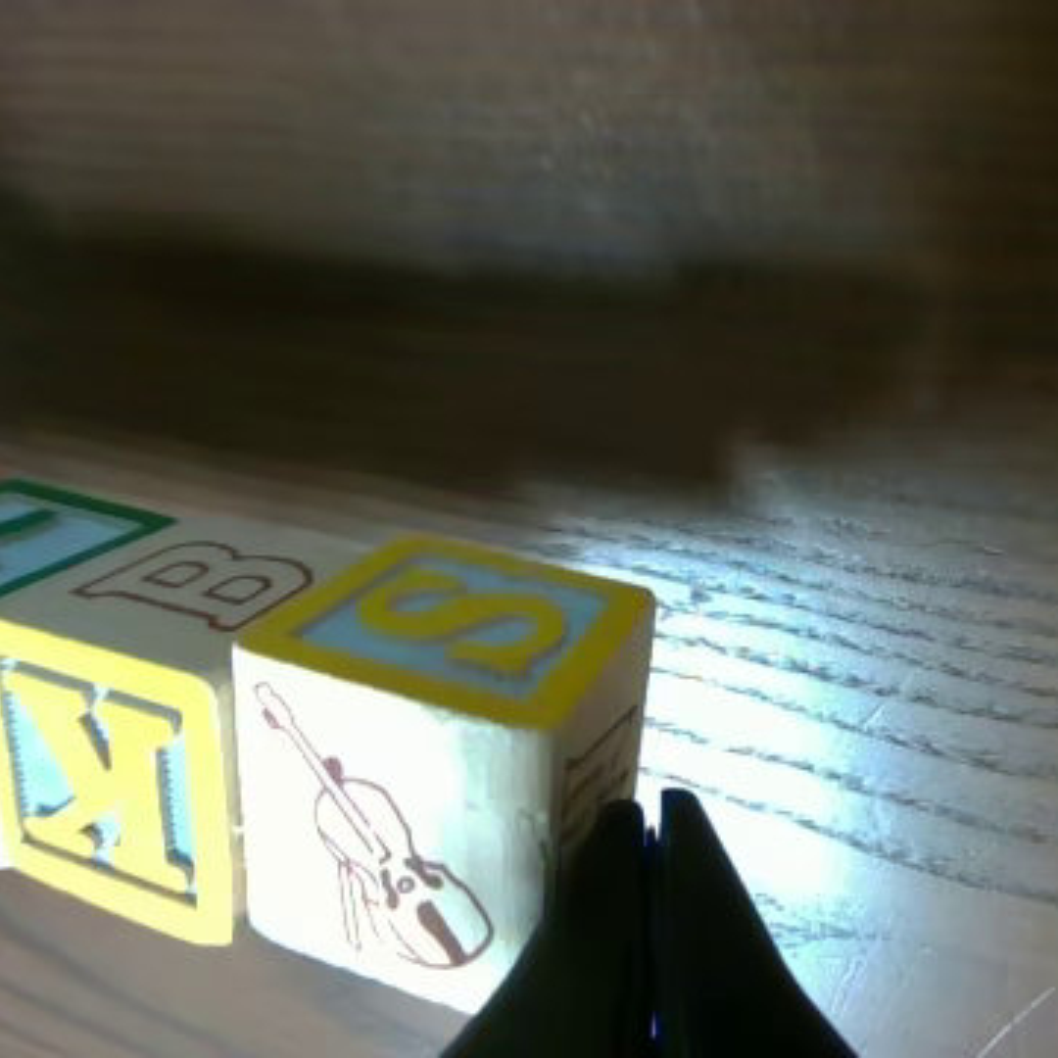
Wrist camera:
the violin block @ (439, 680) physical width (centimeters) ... 3.3
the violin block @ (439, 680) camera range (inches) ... 3.2
